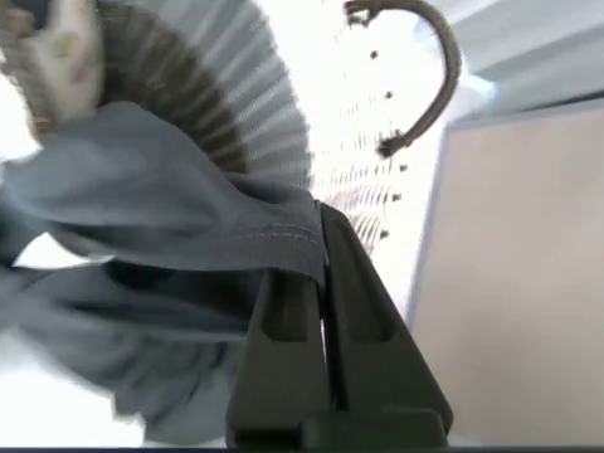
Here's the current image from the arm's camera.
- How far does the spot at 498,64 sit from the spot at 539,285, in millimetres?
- The distance separating the spot at 539,285 and the spot at 498,64 is roughly 601 mm.
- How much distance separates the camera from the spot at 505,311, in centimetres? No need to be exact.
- In camera coordinates, the spot at 505,311 has a depth of 88 cm.
